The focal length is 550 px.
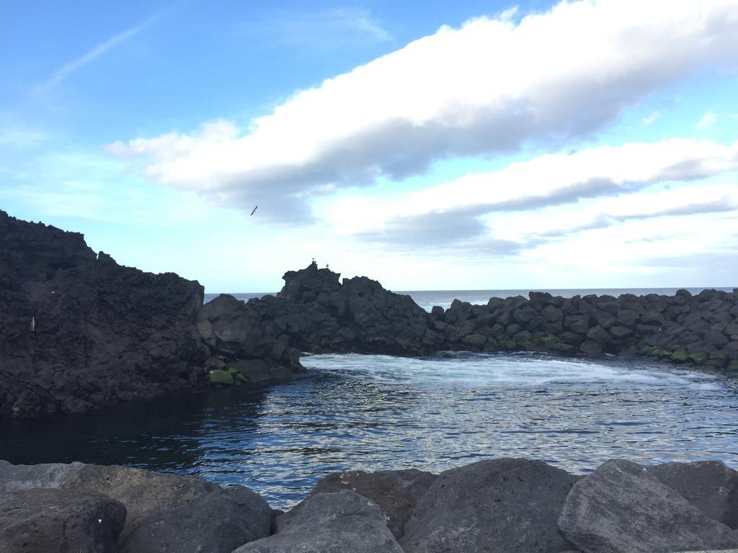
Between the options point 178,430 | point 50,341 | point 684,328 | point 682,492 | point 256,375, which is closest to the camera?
point 682,492

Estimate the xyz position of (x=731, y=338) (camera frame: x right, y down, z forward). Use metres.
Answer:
(29.06, 4.99, 43.88)

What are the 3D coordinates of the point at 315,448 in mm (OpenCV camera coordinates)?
(-1960, 6276, 20000)

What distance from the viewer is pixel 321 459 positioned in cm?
1842

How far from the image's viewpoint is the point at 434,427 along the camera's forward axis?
23062mm

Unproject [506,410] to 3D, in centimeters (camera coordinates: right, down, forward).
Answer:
(669, 655, 2670)

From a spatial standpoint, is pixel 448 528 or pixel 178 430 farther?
pixel 178 430

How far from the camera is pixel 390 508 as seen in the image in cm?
997

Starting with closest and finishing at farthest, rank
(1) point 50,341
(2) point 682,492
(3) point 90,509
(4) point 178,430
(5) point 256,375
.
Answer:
(3) point 90,509, (2) point 682,492, (4) point 178,430, (1) point 50,341, (5) point 256,375

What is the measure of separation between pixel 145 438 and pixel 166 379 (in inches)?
503

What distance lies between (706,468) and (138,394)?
98.7 ft

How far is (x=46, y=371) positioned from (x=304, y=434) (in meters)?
16.6

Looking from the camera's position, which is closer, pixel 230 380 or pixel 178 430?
pixel 178 430

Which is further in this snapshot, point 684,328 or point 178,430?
point 684,328

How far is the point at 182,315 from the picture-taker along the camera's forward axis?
39969 millimetres

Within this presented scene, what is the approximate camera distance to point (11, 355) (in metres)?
29.6

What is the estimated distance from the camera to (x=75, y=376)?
1180 inches

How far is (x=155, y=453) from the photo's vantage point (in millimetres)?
20344

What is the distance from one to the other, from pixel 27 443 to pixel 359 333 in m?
35.2

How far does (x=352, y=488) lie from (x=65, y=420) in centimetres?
2159

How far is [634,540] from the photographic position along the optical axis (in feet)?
23.5

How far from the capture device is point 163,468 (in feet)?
59.6

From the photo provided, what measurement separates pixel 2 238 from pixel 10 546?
36702 millimetres
